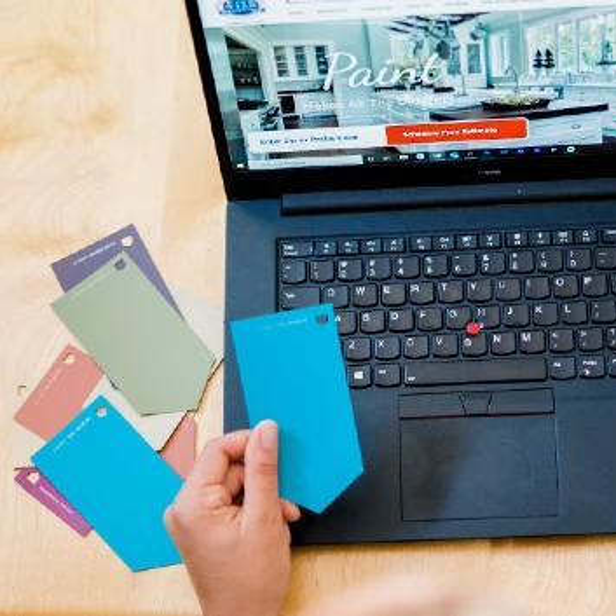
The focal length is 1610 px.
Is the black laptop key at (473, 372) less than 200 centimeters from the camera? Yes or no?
yes
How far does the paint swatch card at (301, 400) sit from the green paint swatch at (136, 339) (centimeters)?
13.8 centimeters
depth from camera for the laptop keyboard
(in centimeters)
105.1 centimeters
